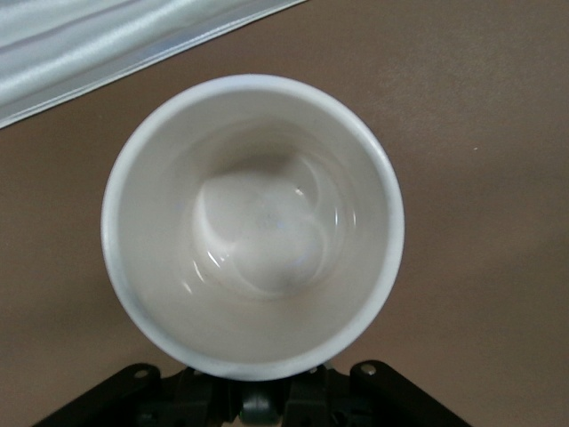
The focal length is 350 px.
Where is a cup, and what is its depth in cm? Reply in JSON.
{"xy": [252, 221], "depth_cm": 17.6}
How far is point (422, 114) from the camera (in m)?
0.189
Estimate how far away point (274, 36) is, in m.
0.190
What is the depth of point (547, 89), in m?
0.186
